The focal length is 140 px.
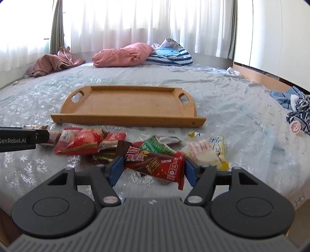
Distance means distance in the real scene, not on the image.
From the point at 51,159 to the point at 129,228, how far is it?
23.6 cm

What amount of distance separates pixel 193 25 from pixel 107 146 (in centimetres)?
182.2

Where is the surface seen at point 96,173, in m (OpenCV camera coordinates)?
(-0.035, 0.030, 0.080)

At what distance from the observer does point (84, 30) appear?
4.654ft

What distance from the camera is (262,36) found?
2.739 ft

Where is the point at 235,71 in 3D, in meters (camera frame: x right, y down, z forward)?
(0.816, -0.521, 1.202)

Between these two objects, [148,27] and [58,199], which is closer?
[58,199]

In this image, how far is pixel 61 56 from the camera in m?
1.241

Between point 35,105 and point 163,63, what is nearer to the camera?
point 35,105

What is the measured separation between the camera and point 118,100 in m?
0.437

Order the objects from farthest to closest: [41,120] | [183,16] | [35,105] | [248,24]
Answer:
1. [183,16]
2. [248,24]
3. [35,105]
4. [41,120]

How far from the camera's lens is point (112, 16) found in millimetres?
1355

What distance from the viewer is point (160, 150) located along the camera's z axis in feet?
0.711

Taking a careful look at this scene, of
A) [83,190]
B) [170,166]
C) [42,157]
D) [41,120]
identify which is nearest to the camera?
[170,166]

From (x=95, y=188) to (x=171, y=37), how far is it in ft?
6.031

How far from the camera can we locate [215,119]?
0.365 meters

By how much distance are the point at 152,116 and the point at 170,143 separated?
0.265ft

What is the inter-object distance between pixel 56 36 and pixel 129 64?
1187 millimetres

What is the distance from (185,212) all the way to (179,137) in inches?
9.89

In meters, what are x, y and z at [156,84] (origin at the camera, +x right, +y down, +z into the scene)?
(0.010, -0.169, 0.615)

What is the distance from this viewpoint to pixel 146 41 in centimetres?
155.8

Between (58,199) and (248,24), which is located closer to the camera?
(58,199)

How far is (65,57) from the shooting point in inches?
49.56
